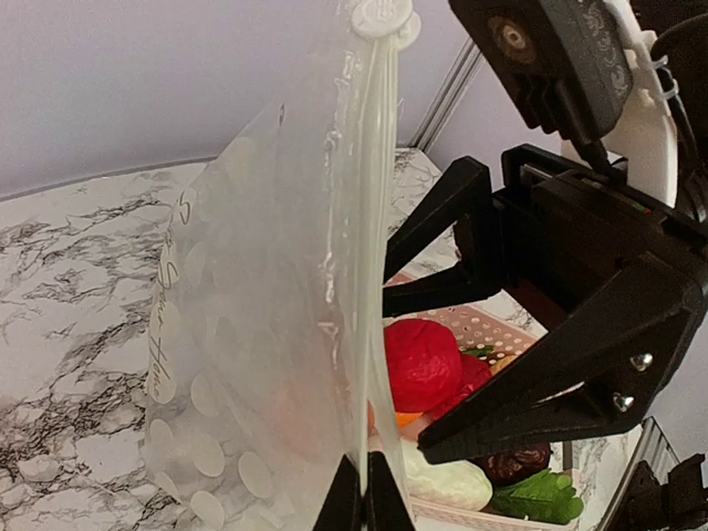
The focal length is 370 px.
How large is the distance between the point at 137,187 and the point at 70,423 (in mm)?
298

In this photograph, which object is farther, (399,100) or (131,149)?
(399,100)

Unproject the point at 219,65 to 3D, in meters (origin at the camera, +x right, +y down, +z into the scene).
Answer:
(-0.182, -0.267, 0.408)

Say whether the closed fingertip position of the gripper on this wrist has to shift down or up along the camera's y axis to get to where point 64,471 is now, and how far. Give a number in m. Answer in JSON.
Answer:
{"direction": "down", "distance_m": 0.105}

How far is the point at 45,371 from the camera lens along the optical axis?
242 mm

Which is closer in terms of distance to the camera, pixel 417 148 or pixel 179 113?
pixel 179 113

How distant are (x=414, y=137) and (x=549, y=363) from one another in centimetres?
74.2

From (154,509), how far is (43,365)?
0.529 ft

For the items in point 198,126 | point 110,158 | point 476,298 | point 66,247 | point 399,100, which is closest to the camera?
point 476,298

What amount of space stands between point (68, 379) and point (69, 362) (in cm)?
1.7

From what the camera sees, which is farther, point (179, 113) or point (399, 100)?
point (399, 100)

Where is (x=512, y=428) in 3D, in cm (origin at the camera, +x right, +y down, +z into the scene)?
(4.4, 4.5, 9.6)

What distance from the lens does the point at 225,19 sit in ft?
1.184

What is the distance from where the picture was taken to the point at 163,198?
414mm

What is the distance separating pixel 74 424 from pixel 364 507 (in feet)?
0.978

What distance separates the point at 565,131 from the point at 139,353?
34.9 centimetres

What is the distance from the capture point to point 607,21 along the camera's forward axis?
5.9cm

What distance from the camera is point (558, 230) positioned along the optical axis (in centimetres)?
11.8

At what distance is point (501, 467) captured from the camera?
30.0cm

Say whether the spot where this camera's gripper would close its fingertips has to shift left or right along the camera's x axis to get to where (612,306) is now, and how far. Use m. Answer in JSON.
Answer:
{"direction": "right", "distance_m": 0.061}

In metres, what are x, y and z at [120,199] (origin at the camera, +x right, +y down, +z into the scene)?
(-0.295, -0.090, 0.387)

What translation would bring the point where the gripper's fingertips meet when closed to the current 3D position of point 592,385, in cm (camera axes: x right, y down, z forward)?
(7.5, -1.6, 1.0)

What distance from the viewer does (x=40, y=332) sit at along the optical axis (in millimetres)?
259

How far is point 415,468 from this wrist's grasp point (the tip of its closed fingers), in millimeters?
212

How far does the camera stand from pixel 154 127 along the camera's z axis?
419mm

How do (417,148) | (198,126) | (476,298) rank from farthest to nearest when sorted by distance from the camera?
(417,148)
(198,126)
(476,298)

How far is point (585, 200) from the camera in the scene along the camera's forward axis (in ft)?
0.345
